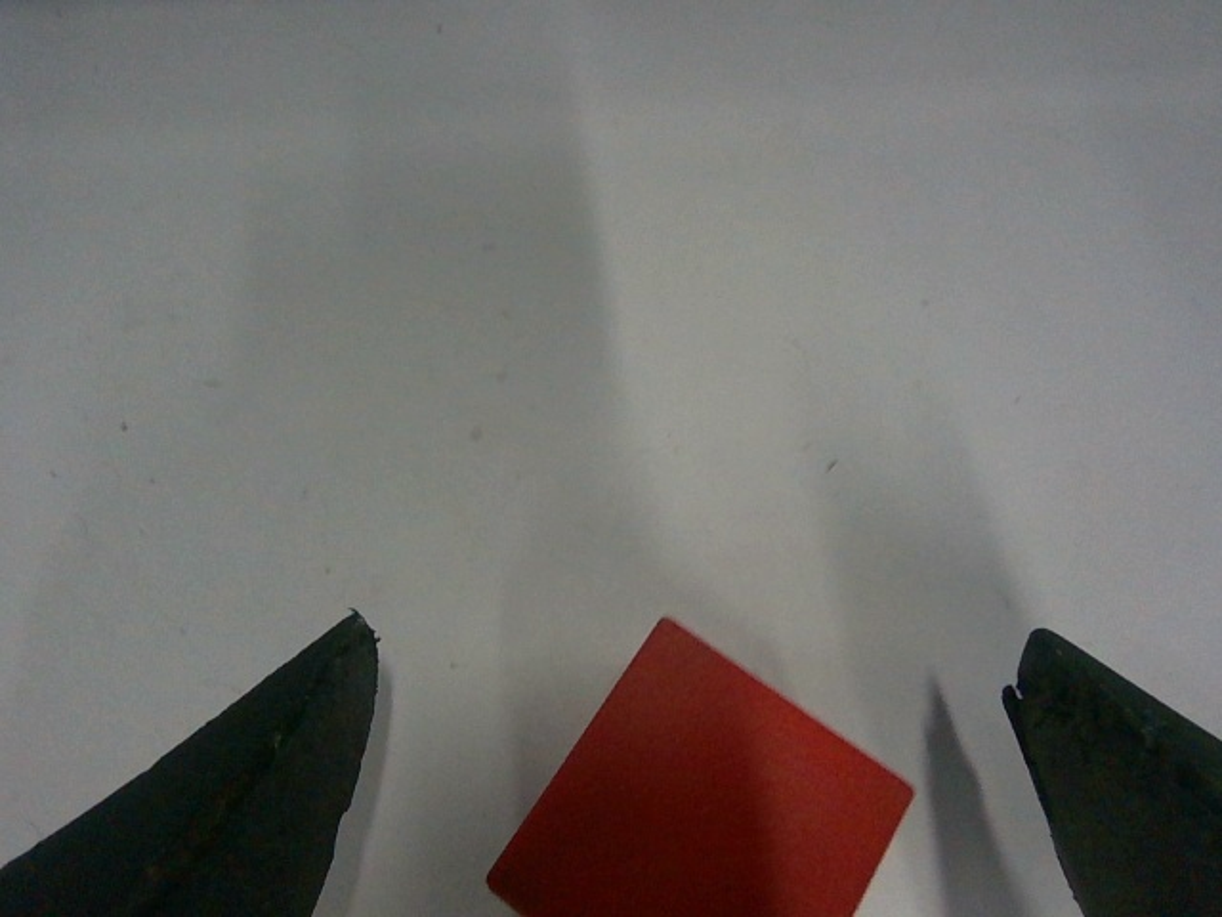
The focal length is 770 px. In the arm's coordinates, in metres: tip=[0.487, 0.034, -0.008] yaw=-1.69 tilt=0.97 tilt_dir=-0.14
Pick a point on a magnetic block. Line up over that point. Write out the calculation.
Magnetic block: pixel (701, 801)
Where the gripper would land: (694, 652)
Error right in the image ≈ -0.001 m
Error up in the image ≈ -0.018 m
Image right, in the arm's axes = (cos(yaw), sin(yaw)) = (cos(-1.69), sin(-1.69)) = (-0.119, -0.993)
Image up, in the arm's axes = (-sin(yaw), cos(yaw)) = (0.993, -0.119)
Move = error right · image right + error up · image up = -0.001 · (-0.119, -0.993) + (-0.018) · (0.993, -0.119) = (-0.018, 0.003) m
New position = tip + move = (0.487, 0.034) + (-0.018, 0.003) = (0.469, 0.037) m
Length of the move = √((-0.018)² + 0.003²) = 0.018 m
Lined up before moving (within 0.02 m)? 0.018 < 0.02, so yes
